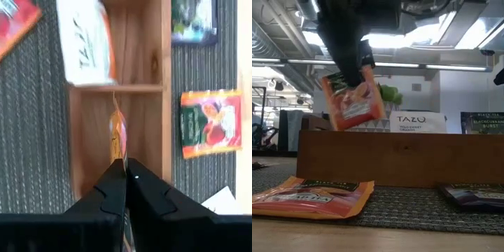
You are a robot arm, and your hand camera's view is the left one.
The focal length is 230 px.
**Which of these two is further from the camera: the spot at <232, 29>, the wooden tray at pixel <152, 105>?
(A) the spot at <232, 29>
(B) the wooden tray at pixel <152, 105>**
A

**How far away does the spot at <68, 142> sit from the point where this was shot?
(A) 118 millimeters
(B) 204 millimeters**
B

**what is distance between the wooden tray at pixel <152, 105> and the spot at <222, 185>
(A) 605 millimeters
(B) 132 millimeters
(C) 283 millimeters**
B

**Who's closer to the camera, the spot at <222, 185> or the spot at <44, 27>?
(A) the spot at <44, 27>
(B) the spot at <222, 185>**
A

